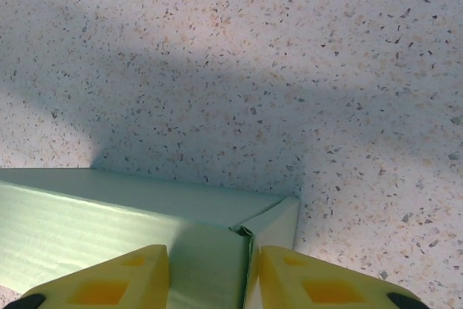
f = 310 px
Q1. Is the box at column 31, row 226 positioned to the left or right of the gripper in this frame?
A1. I'm going with left.

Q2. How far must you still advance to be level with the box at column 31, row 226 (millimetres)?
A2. About 27 millimetres.

